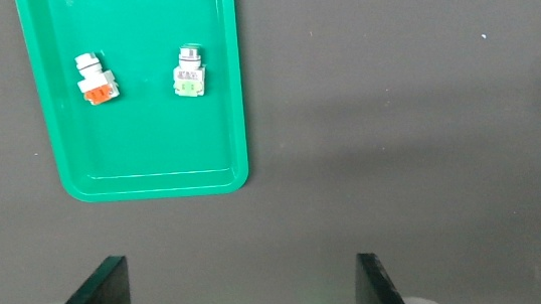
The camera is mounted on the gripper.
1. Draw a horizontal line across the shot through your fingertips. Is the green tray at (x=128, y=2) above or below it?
Above
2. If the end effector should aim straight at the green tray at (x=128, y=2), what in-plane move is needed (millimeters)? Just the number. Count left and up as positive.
+171, +200
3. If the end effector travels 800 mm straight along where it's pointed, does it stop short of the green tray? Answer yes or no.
No
